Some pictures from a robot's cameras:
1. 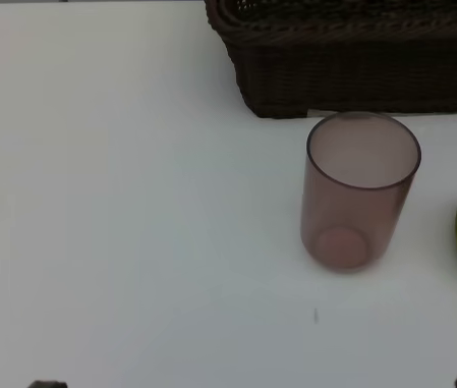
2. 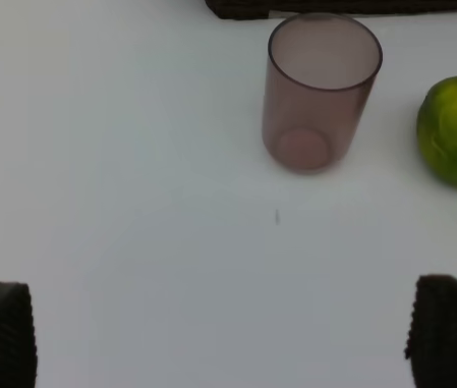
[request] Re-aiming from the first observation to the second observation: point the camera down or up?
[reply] down
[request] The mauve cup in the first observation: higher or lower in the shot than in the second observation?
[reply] lower
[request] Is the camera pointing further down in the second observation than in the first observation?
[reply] yes
